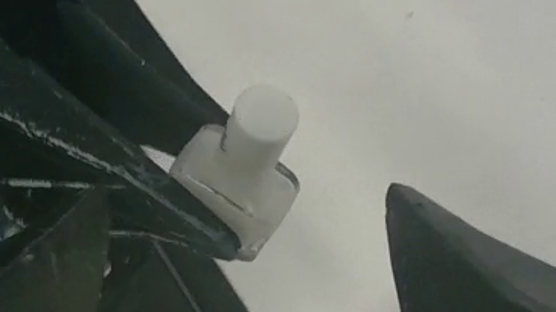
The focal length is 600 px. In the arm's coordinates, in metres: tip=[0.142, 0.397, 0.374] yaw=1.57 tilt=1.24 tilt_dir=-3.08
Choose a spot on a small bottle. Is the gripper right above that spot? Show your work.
Small bottle: at (229, 166)
Where the gripper would land: (257, 209)
Error right in the image ≈ -0.006 m
Error up in the image ≈ 0.010 m
Image right, in the arm's axes = (cos(yaw), sin(yaw)) = (cos(1.57), sin(1.57)) = (0.001, 1.000)
Image up, in the arm's axes = (-sin(yaw), cos(yaw)) = (-1.000, 0.001)
Move = error right · image right + error up · image up = -0.006 · (0.001, 1.000) + 0.010 · (-1.000, 0.001) = (-0.010, -0.006) m
Target = tip + move = (0.142, 0.397) + (-0.010, -0.006) = (0.132, 0.391) m
Distance to move = √((-0.010)² + (-0.006)²) = 0.012 m
Lined up (within 0.02 m)? 0.012 < 0.02, so yes
